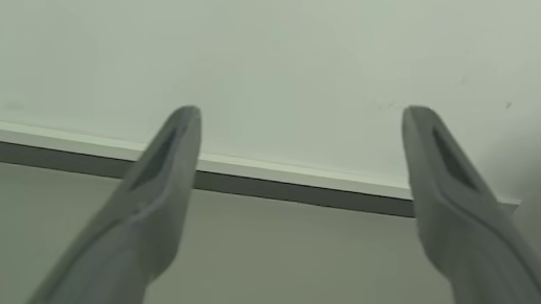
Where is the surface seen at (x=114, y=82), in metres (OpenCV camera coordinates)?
(-0.197, -0.090, 0.650)

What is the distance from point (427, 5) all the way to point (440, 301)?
422mm

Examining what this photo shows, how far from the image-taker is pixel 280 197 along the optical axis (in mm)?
796

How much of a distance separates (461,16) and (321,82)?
0.198 metres

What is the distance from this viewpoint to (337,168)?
2.526ft

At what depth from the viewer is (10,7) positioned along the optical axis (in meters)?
0.580

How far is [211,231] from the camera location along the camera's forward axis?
729 millimetres

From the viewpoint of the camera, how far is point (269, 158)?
29.49 inches

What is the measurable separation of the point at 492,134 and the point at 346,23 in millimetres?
303

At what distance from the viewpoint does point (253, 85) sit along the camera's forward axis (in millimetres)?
666

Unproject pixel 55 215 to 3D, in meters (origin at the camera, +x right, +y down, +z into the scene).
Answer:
(-0.278, 0.082, 0.681)

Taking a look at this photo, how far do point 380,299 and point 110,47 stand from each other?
0.491 m

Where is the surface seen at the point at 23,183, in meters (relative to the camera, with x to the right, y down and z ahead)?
(-0.331, 0.042, 0.702)

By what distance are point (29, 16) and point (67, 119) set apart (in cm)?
15.1

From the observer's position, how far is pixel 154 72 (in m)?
0.645

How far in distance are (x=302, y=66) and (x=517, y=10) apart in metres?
0.284

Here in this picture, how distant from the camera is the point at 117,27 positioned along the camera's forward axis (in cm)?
60.3

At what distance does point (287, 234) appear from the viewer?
760 mm
